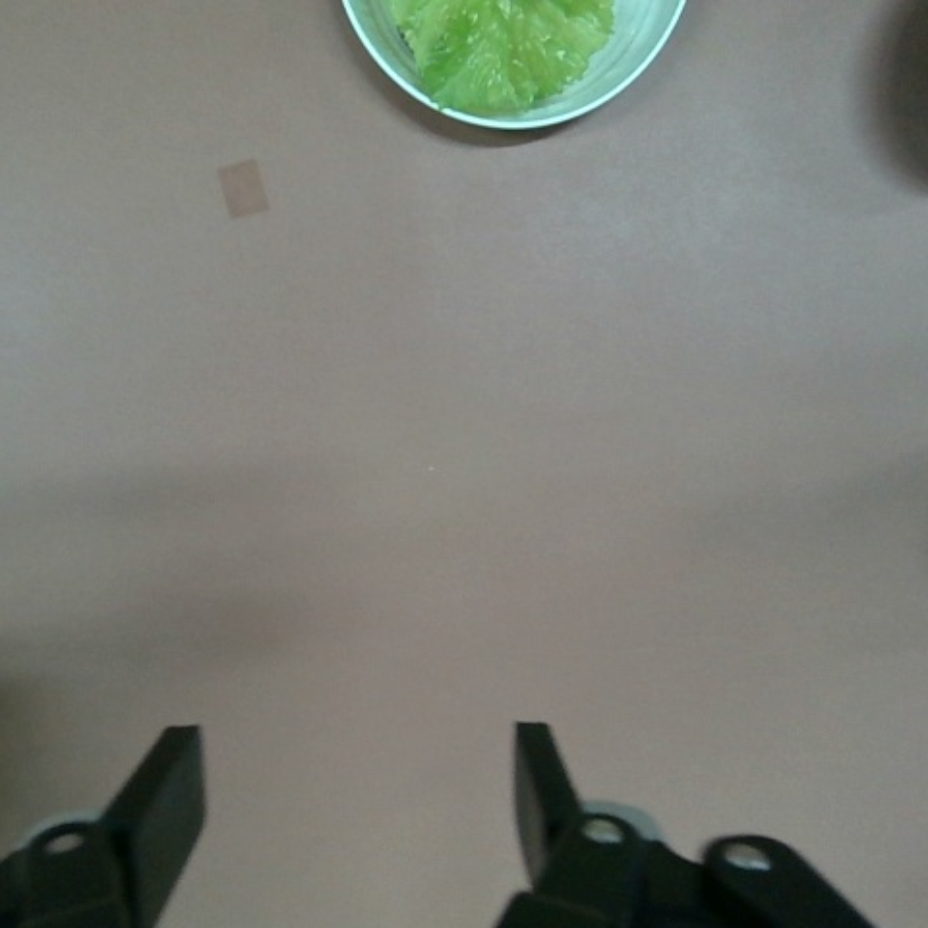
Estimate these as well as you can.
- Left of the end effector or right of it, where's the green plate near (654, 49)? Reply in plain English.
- To line up with the green plate near (654, 49), the gripper must shift right.
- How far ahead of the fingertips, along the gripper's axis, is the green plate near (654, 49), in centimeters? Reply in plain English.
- Projected onto the approach axis, the distance from the fingertips to the green plate near (654, 49) comes to 26.2 centimeters.
